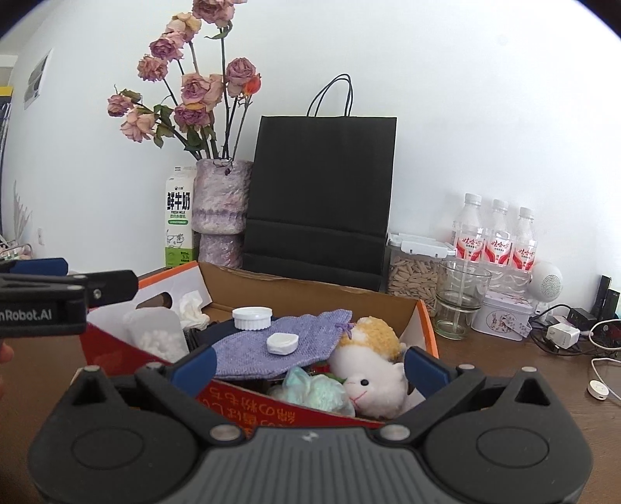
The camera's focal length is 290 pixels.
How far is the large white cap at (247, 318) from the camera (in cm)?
29.0
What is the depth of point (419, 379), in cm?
11.3
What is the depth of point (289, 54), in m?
0.51
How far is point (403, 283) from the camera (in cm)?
46.9
